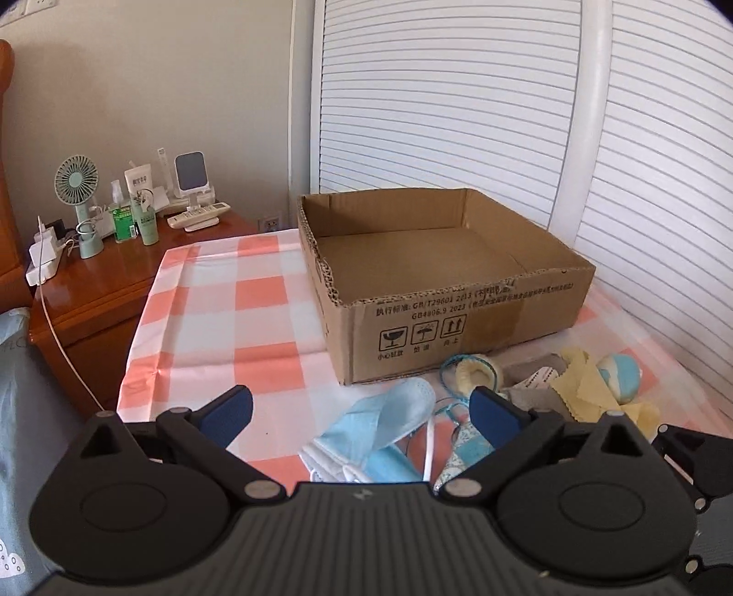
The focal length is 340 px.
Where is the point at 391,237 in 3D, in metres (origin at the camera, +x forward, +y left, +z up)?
(0.446, -0.039, 0.093)

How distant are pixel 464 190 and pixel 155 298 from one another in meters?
0.433

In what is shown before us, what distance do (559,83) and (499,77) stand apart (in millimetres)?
116

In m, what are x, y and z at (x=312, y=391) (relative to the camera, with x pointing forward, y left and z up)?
(0.250, 0.038, -0.063)

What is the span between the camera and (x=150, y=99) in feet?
1.993

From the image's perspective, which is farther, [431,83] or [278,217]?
[278,217]

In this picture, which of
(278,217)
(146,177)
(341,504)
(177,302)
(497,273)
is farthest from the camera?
(278,217)

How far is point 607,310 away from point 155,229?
2.463ft

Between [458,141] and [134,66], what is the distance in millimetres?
786

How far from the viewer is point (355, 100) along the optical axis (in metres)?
0.755

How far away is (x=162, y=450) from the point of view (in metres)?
0.081

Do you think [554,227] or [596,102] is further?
[554,227]

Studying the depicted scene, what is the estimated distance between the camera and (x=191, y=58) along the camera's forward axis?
2.013ft

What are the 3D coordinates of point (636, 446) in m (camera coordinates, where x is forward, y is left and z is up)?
(0.061, -0.070, -0.036)

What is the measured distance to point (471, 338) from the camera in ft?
0.858

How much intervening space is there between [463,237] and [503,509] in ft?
1.459

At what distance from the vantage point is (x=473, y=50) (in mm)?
475

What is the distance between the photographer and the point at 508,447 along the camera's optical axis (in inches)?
2.83

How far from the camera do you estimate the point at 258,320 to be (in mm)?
314

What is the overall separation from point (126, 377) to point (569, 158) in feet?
2.019

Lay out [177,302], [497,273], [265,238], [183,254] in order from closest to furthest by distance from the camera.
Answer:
[177,302] → [497,273] → [183,254] → [265,238]

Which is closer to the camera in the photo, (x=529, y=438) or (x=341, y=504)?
(x=341, y=504)

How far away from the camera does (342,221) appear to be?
1.426 ft
